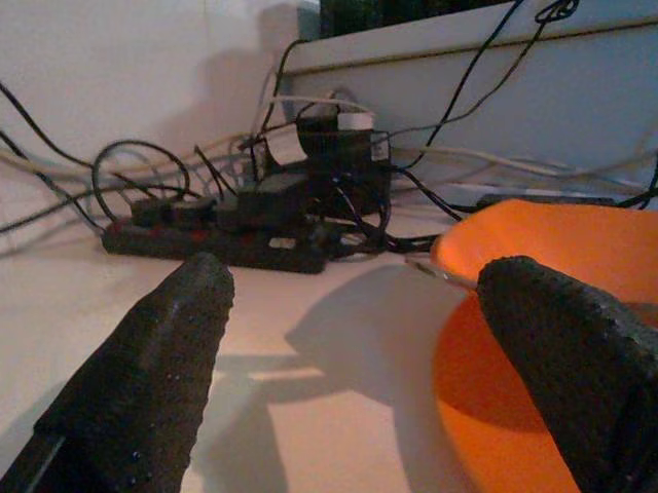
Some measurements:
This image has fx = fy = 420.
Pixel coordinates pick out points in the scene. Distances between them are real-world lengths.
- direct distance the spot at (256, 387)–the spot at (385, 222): 23.6 centimeters
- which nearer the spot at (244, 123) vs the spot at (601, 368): the spot at (601, 368)
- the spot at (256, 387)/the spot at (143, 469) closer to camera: the spot at (143, 469)
